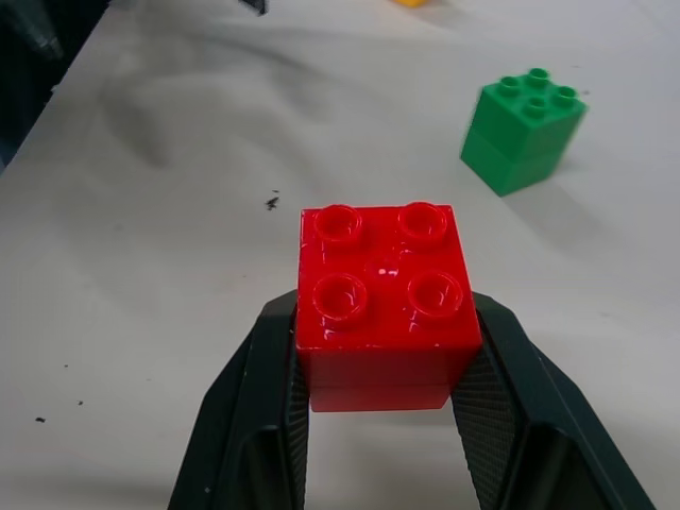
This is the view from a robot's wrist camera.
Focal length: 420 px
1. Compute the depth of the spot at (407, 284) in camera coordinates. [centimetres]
about 8 centimetres
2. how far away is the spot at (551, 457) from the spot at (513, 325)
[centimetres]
about 2 centimetres
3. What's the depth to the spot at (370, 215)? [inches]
about 3 inches
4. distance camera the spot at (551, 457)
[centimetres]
about 6 centimetres
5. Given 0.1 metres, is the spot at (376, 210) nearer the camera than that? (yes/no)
yes
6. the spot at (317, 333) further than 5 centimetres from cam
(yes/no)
yes
